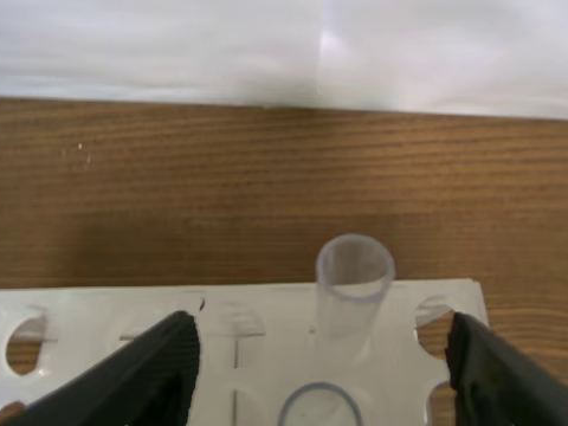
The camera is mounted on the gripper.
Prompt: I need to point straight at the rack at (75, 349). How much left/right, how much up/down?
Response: 12.5 cm left, then 7.7 cm down

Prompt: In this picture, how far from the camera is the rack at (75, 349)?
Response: about 19.3 cm

